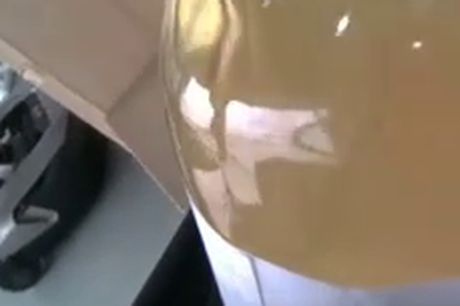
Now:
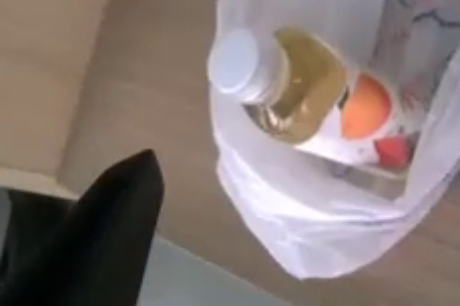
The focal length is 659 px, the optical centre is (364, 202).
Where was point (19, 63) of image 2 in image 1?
[118, 10]
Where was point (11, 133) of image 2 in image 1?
[86, 63]
